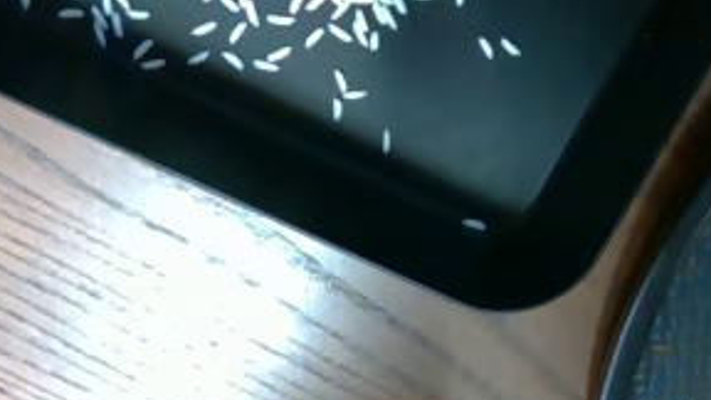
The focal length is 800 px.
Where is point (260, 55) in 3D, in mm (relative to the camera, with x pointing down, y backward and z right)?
(-38, -222, -24)

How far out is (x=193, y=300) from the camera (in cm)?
24.6

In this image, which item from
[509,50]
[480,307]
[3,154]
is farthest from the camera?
[3,154]

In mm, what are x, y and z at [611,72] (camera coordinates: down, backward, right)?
(-35, -215, 70)

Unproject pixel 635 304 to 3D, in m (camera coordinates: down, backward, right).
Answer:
(0.031, -0.224, 0.082)

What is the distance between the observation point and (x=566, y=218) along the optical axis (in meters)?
0.21

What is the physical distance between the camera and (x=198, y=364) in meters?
0.25

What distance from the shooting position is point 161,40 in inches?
8.76

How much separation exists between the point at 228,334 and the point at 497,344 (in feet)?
0.27

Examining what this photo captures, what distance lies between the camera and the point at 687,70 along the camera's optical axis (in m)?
0.19

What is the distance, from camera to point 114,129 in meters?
0.20

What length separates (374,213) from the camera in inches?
8.64

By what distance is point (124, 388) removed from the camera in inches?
10.07

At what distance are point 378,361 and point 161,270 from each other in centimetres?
7.0

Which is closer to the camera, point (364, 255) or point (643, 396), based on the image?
point (364, 255)

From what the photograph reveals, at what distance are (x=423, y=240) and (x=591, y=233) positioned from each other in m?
0.04

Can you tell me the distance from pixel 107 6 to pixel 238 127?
4.4cm

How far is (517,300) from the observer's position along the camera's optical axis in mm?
198

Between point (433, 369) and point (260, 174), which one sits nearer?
point (260, 174)

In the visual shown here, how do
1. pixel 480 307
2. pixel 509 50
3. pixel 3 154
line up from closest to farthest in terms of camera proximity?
1. pixel 480 307
2. pixel 509 50
3. pixel 3 154

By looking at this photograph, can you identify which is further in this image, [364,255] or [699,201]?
[699,201]

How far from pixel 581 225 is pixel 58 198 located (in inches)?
5.78

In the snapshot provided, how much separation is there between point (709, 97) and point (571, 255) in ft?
0.21
